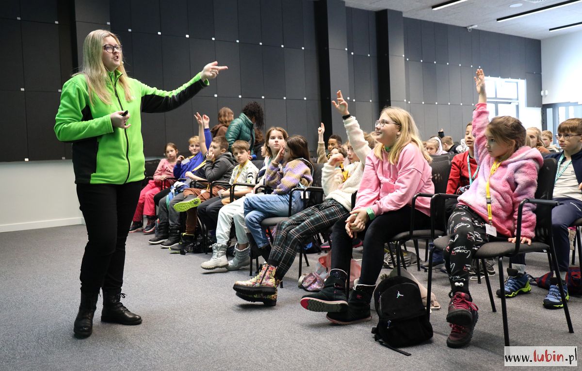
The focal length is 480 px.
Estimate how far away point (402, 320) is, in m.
2.146
